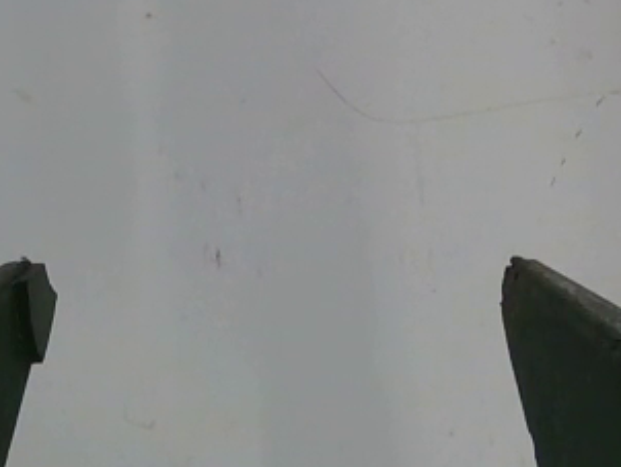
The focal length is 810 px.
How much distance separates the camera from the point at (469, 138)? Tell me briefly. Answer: 403mm from the camera.
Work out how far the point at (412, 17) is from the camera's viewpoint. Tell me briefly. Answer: That's 400mm.
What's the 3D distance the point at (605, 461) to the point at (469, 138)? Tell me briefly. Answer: I'd say 307mm.
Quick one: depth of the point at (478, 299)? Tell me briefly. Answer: About 408mm from the camera.
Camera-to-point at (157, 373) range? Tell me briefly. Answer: Maybe 414mm.
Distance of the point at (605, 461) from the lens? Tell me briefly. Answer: That's 109mm.
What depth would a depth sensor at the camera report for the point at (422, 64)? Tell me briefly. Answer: 401mm from the camera.
